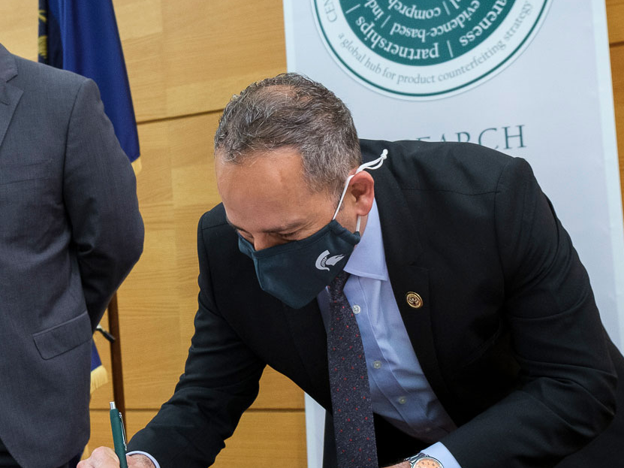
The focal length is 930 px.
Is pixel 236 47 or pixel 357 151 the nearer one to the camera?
pixel 357 151

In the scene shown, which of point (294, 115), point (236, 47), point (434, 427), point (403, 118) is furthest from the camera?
point (236, 47)

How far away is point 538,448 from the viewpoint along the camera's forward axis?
138 centimetres

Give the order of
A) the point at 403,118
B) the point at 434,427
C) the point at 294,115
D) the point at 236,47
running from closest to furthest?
the point at 294,115, the point at 434,427, the point at 403,118, the point at 236,47

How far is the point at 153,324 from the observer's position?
301 centimetres

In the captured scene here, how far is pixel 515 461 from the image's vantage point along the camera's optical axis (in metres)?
1.36

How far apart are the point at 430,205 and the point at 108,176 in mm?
755

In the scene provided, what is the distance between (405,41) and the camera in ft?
7.58

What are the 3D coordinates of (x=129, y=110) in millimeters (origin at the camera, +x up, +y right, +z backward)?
(353, -520, -2616)

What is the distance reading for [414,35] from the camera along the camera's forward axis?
90.6 inches

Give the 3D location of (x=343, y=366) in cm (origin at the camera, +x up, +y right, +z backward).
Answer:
(-22, 5, -153)

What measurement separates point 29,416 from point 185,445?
0.46 metres

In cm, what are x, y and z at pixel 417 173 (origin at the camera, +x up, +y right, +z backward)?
(10, 18, -158)

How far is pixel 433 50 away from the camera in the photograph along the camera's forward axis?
7.49 ft

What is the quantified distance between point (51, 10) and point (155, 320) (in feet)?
3.39

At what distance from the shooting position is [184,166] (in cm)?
296

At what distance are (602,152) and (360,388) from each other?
2.92 ft

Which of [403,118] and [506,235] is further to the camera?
[403,118]

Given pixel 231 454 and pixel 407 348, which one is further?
pixel 231 454

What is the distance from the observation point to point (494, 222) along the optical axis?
4.94 ft

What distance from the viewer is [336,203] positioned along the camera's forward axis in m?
1.41

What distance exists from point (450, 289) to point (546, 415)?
9.5 inches

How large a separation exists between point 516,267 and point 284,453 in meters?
1.60
